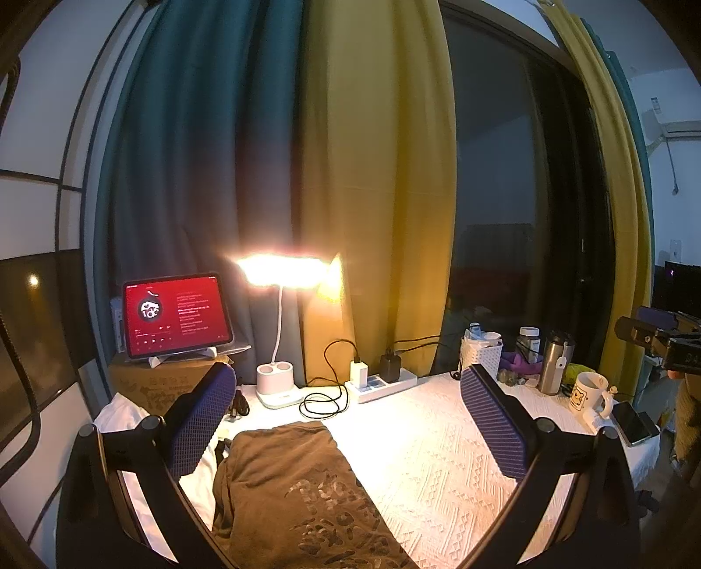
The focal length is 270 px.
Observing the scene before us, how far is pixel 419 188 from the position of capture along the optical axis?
1.863 feet

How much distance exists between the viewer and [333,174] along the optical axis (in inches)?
19.45

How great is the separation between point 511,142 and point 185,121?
1.178m

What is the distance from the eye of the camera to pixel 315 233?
1.796 feet

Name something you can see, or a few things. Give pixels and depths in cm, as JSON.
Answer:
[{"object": "brown garment", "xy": [289, 495], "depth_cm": 29.8}]

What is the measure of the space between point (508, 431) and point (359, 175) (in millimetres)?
537

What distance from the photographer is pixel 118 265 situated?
1.562 ft

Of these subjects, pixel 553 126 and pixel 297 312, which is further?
pixel 553 126

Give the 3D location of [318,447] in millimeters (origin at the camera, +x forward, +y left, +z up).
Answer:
(407, 53, -272)

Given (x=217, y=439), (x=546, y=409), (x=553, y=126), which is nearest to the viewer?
(x=217, y=439)

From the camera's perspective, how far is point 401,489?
0.340 meters

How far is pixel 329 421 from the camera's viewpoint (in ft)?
1.727

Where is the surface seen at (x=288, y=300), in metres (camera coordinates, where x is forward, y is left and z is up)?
(0.585, 0.133, -0.022)

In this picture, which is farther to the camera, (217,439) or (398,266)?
(398,266)

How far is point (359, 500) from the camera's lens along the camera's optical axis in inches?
11.96

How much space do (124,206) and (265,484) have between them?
25.73 inches

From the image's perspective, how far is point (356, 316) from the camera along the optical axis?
63.2cm

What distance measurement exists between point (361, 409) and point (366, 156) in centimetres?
55.7
